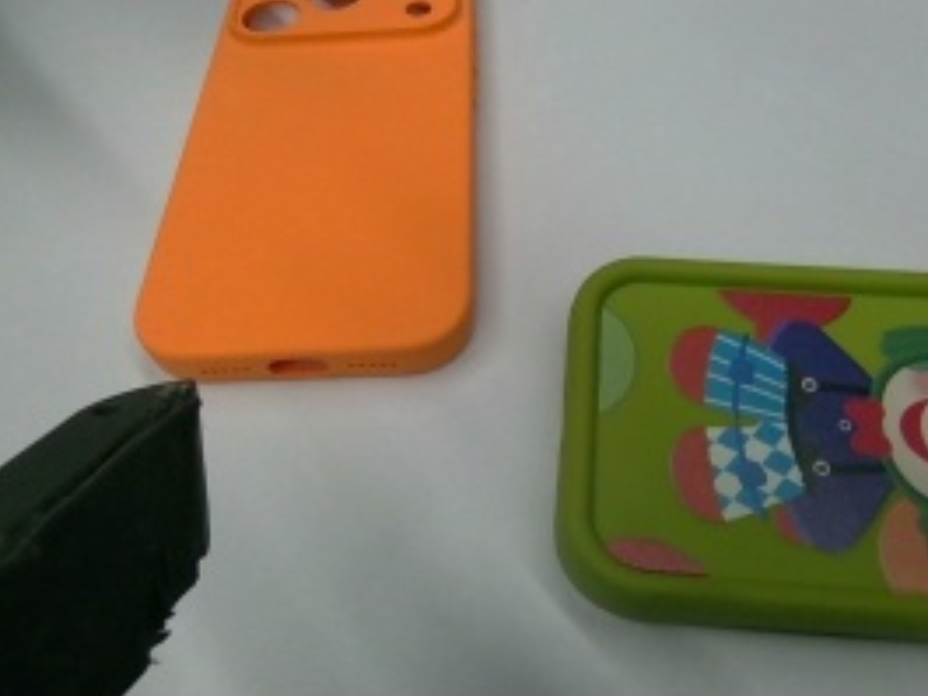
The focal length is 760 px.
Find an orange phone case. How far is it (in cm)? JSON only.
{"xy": [309, 267], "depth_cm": 17.2}
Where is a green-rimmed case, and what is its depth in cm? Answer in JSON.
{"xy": [768, 379], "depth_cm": 15.0}
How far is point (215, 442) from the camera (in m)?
0.16
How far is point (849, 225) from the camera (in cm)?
18.5
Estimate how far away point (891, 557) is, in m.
0.13
